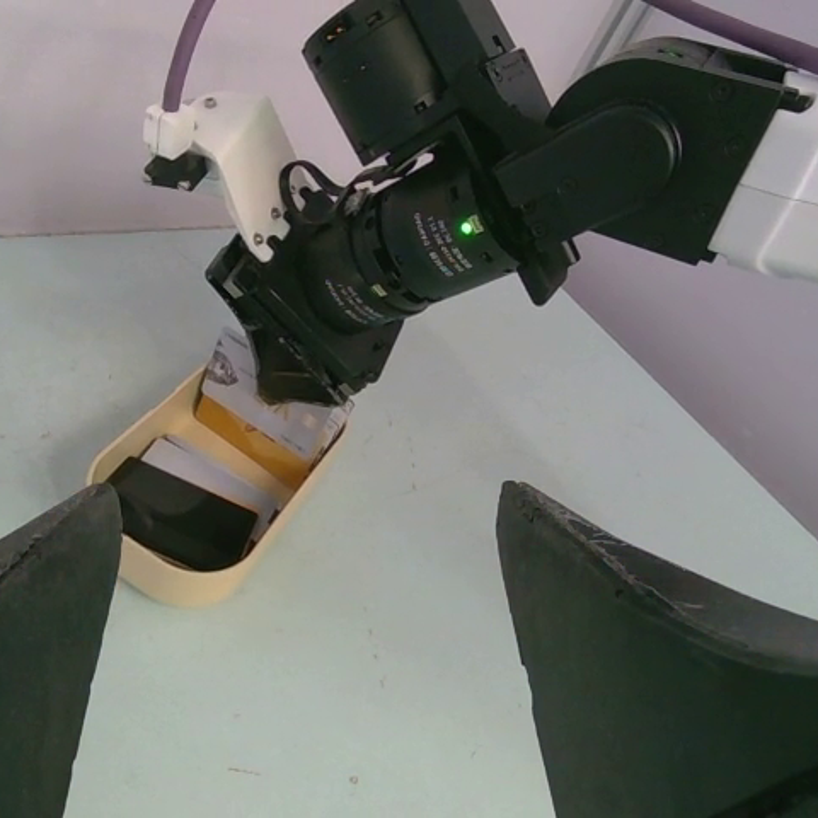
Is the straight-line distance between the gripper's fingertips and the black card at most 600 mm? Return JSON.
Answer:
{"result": true}
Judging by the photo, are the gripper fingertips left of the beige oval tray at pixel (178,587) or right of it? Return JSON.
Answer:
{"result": "right"}
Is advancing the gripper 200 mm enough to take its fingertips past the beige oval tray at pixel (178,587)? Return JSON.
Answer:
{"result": true}
